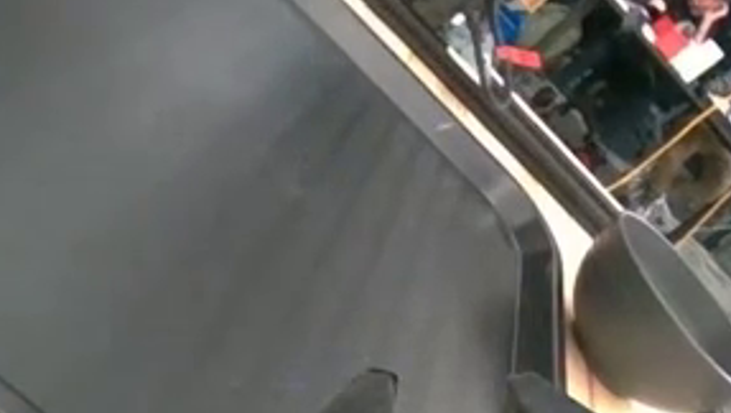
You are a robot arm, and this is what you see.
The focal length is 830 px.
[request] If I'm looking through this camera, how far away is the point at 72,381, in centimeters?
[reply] ~24.1 centimeters.
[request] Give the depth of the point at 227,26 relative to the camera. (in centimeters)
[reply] ~47.8 centimeters.
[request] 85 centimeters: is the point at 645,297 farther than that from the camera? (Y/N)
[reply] N.
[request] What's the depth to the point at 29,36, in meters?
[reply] ~0.335 meters.
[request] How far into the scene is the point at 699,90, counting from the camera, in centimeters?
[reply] ~320.3 centimeters.
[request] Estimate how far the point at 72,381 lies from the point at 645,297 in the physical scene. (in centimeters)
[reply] ~36.4 centimeters.
